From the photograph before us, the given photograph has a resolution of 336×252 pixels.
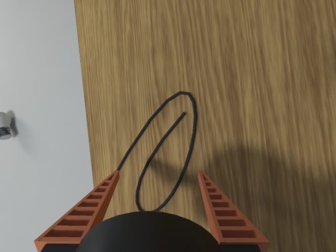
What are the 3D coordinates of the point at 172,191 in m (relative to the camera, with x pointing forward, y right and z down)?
(0.199, 0.005, 0.076)

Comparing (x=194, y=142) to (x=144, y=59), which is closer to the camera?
(x=194, y=142)

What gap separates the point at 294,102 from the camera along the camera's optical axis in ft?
0.543

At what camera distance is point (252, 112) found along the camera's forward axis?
178 millimetres

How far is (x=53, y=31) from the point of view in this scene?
0.284 metres

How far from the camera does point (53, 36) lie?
28.3 centimetres

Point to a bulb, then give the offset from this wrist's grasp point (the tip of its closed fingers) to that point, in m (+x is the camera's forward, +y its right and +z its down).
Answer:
(5, 126), offset (0.113, -0.267, -0.049)

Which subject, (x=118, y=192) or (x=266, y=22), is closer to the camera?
(x=266, y=22)

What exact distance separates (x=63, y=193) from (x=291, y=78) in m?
0.329

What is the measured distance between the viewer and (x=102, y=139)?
240mm

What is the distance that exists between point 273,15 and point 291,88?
0.256 feet

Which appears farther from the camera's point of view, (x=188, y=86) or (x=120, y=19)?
(x=120, y=19)

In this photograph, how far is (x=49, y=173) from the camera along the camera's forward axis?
27.1 cm

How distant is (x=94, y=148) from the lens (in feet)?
0.802

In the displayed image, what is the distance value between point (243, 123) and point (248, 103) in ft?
0.070

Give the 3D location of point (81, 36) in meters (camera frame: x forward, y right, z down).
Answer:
(0.263, -0.133, -0.137)

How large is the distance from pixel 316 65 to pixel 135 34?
0.207 meters

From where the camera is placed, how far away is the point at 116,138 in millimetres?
232
